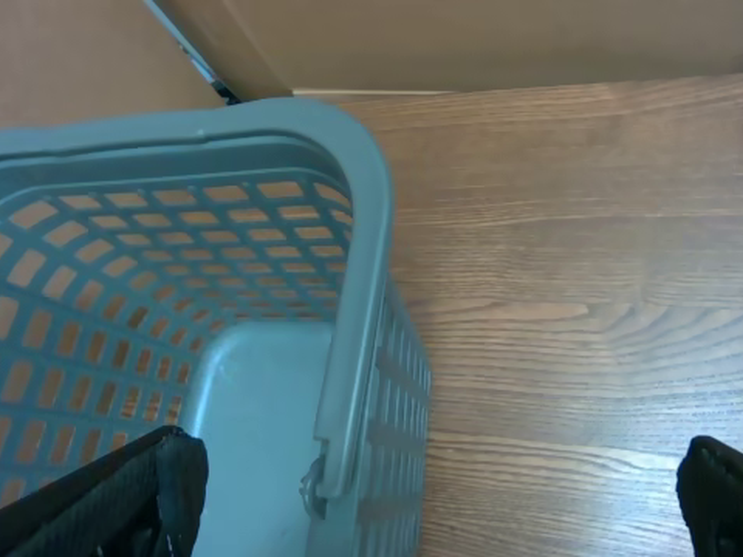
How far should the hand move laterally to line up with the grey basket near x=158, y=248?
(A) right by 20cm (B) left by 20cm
(B) left by 20cm

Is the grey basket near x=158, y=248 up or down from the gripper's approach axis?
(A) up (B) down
(B) down

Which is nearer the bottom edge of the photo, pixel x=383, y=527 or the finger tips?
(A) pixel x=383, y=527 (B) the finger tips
(A) pixel x=383, y=527

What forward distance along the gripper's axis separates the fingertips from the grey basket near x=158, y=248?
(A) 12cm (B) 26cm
(B) 26cm

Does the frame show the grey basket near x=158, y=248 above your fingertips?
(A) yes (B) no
(A) yes

